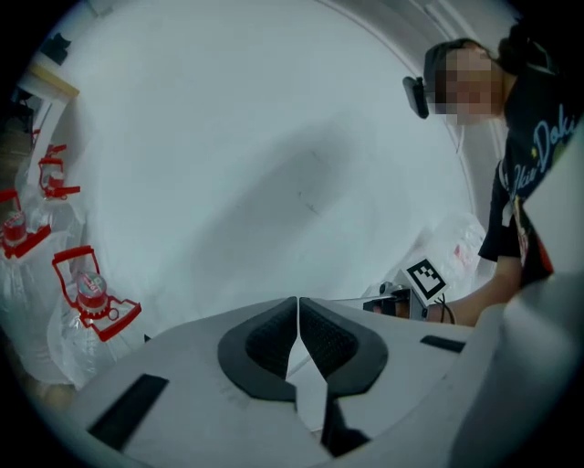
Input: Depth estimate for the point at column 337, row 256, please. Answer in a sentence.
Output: Looking through the camera, the point at column 337, row 256 is about 44.2 centimeters away.
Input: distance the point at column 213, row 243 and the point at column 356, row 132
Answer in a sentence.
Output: The actual distance between the point at column 213, row 243 and the point at column 356, row 132 is close to 58.4 centimeters.
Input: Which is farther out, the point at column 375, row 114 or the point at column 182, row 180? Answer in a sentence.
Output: Of the point at column 375, row 114 and the point at column 182, row 180, the one with the larger depth is the point at column 375, row 114.
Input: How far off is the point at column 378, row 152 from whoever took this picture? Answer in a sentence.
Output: Seen from the camera, the point at column 378, row 152 lies at a depth of 42.2 centimeters.
